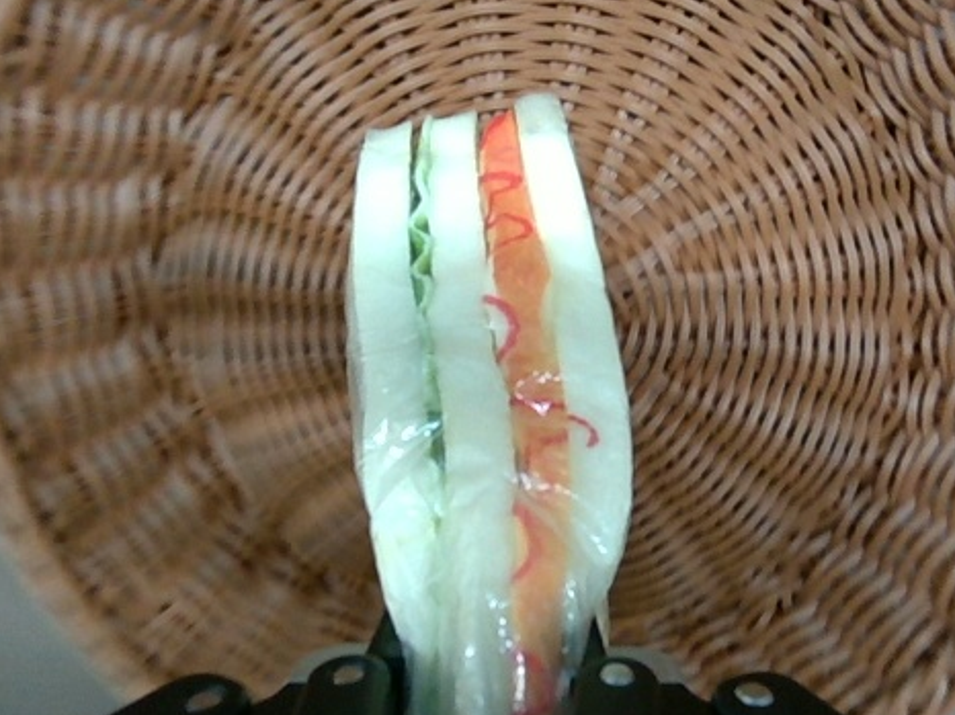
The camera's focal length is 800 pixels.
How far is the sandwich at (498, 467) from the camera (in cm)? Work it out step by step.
Physical size ≈ 5.0 cm
Opposite edges: (360, 477), (632, 459)
Size in the image = √((632 - 360)² + (477 - 459)²) = 273 px
Depth = focal length · physical size / size in the image = 800 · 5.0 / 273 = 14.7 cm
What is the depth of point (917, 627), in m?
0.21
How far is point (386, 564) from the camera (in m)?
0.14
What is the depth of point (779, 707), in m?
0.11
